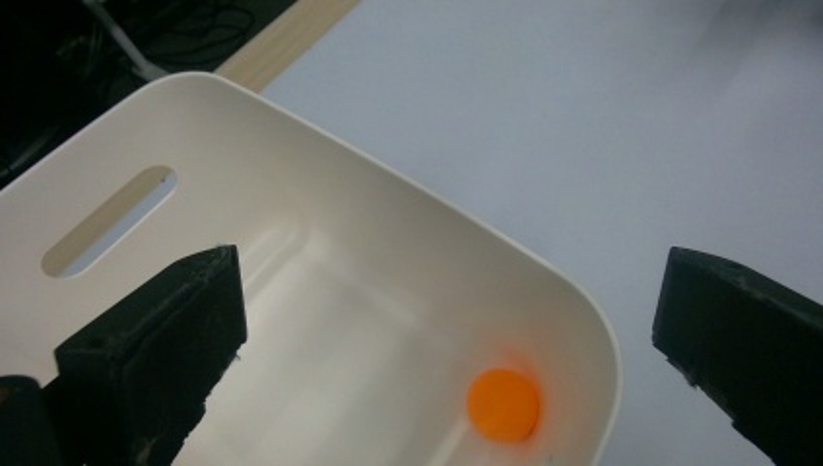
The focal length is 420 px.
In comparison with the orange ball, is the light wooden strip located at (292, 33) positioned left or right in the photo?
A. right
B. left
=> B. left
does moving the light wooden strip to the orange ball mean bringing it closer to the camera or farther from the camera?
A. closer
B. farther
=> A. closer
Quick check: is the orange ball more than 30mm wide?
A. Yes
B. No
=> A. Yes
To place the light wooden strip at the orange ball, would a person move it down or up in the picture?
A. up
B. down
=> B. down
